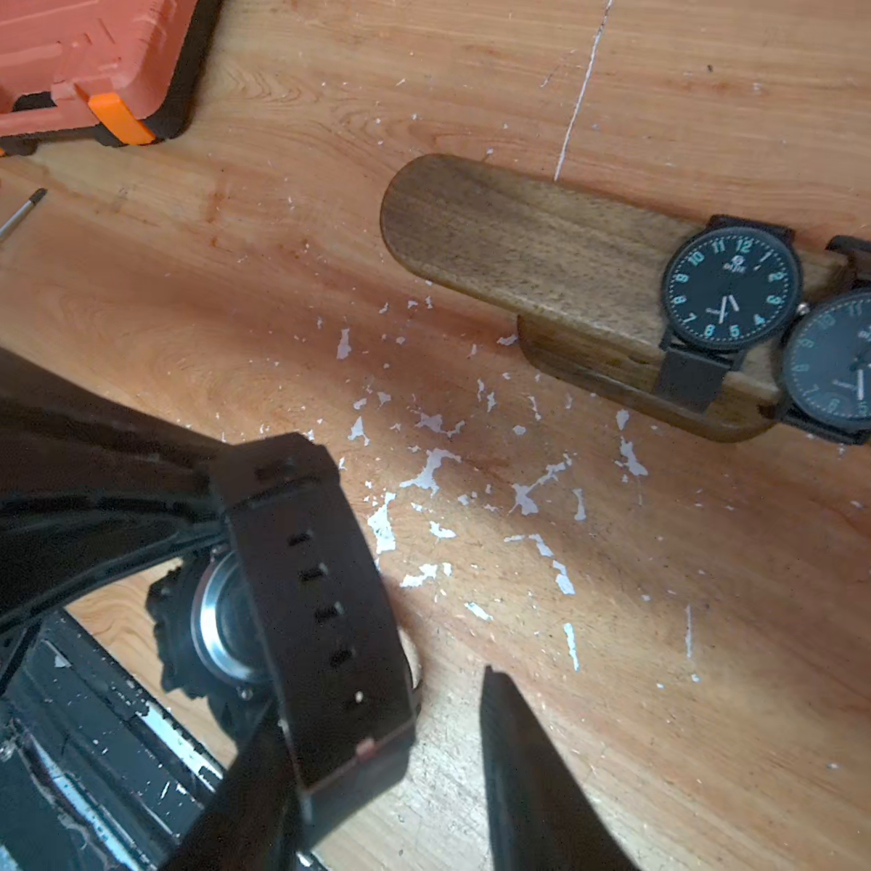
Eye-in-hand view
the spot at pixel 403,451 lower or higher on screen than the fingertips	higher
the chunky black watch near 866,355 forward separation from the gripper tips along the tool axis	7.9 centimetres
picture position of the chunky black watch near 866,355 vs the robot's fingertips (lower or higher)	higher
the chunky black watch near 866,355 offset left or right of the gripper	right 14.0 centimetres
